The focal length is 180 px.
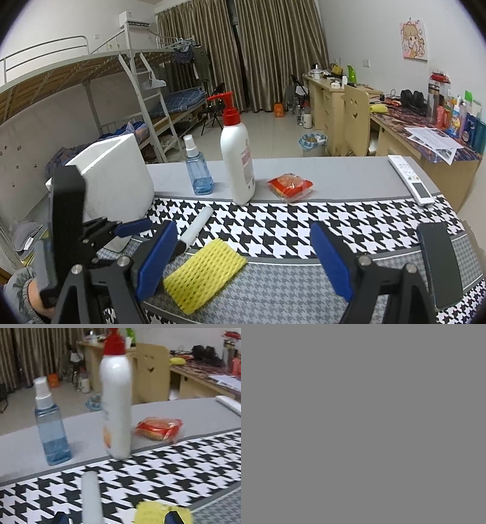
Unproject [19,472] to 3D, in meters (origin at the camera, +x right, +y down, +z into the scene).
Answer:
(-0.158, 0.066, 0.250)

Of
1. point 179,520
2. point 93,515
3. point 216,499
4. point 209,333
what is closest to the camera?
point 179,520

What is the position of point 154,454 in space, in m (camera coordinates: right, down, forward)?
(0.053, 0.045, 0.286)

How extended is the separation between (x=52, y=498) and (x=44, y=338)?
3608 mm

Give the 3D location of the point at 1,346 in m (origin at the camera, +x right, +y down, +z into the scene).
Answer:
(-2.142, -1.618, 2.709)

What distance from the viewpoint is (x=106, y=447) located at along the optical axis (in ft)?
0.925

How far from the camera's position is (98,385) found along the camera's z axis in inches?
103.34

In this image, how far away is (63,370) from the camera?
3222mm

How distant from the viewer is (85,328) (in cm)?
325.4

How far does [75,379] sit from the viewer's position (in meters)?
2.905

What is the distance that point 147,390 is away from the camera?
124.4 cm

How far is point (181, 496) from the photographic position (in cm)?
21.3

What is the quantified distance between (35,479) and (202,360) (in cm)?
131.1

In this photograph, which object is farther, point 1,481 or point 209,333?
point 209,333

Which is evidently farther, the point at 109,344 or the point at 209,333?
the point at 209,333

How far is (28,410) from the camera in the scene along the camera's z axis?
2310mm

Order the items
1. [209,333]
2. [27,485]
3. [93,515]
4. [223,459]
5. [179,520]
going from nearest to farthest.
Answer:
[179,520], [93,515], [27,485], [223,459], [209,333]

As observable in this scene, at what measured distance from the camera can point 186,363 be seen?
105.3 cm

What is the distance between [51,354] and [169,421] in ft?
11.584

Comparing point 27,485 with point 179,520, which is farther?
point 27,485

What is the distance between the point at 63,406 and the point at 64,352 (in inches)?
59.14

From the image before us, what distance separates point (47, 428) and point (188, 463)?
0.700ft

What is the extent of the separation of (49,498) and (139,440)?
17.9 cm
